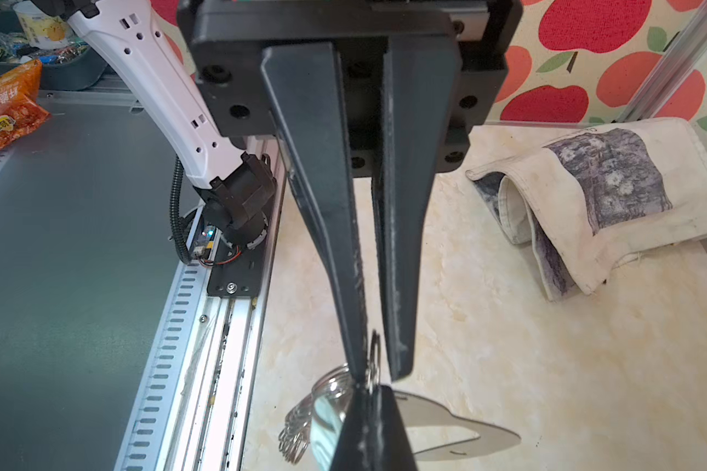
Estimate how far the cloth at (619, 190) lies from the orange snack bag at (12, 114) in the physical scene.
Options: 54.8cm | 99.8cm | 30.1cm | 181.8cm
99.8cm

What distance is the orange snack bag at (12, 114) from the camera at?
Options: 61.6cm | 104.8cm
61.6cm

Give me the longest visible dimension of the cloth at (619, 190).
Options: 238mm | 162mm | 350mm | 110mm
350mm

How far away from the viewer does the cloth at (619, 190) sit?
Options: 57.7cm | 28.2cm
57.7cm

